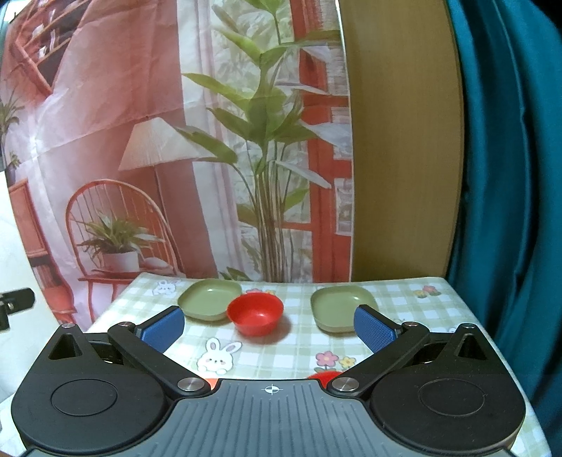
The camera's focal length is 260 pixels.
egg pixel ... Not found.
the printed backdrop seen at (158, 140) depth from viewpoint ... 59.1 cm.
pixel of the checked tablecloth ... (281, 348)
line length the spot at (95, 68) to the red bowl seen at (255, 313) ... 79.4 cm.
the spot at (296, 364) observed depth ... 44.9 cm.
